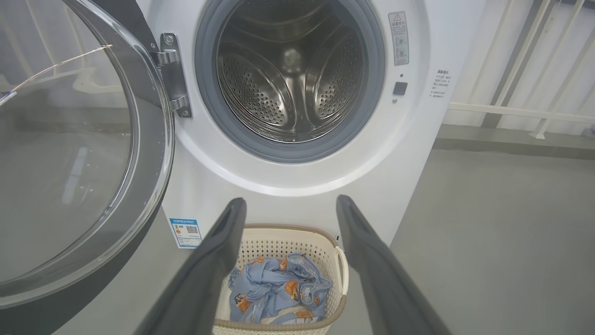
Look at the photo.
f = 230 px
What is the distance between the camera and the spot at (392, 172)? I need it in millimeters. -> 478 millimeters.
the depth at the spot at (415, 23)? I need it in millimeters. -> 346 millimeters.
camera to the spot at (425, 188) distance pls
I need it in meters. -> 0.925 meters.
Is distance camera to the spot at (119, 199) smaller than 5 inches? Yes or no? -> No.
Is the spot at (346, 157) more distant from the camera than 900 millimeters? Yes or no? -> No.
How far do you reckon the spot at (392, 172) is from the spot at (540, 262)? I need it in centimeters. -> 59.9 centimeters.
